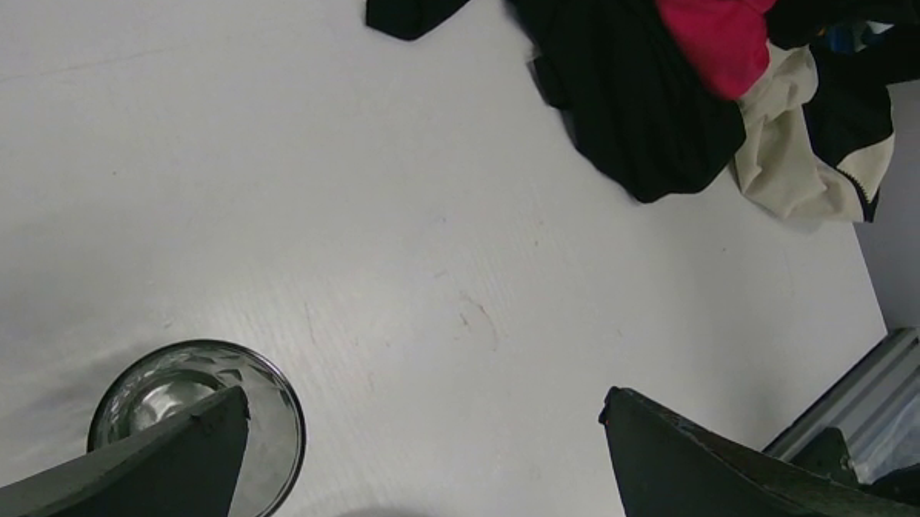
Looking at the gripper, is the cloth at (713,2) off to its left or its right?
right
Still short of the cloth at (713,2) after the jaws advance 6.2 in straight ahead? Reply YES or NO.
YES
